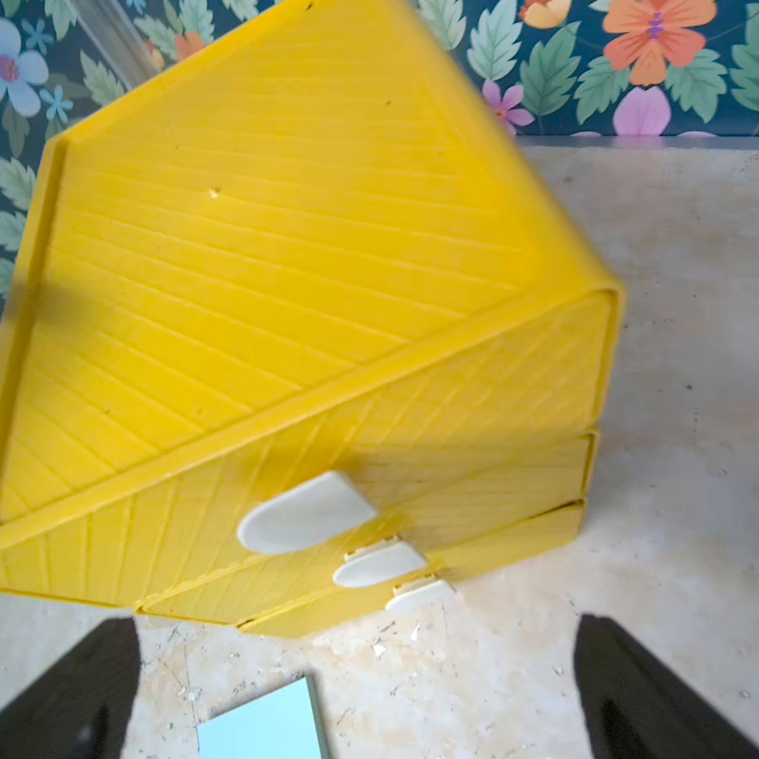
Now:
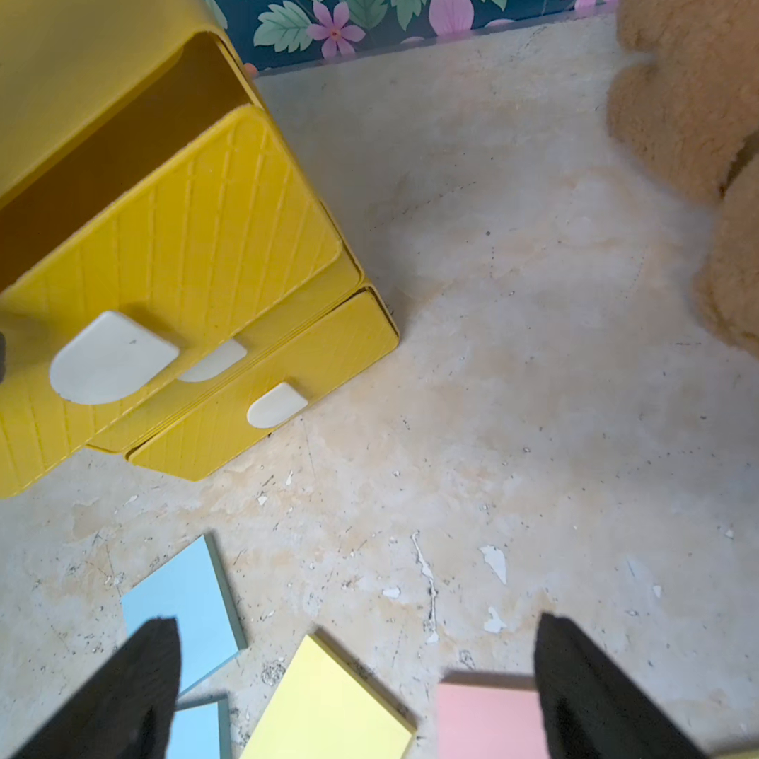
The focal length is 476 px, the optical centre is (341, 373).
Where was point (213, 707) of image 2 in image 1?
out of view
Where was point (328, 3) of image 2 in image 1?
[502, 83]
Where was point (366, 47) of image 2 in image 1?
[530, 133]
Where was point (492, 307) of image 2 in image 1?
[696, 485]
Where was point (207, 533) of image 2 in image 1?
[308, 673]
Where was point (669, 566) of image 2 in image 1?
out of view
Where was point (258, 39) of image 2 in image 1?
hidden
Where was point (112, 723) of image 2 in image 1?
on the gripper
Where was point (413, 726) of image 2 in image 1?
out of view
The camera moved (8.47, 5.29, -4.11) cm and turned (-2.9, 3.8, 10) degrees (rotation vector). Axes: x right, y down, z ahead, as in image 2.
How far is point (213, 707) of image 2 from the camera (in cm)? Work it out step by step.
Match in image 1: out of view, so can't triangulate
Estimated depth: about 28.9 cm
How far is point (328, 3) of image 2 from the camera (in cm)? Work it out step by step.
Match in image 1: (502, 83)
Lens distortion: small, but non-square pixels can throw off triangulation
Estimated depth: about 47.1 cm
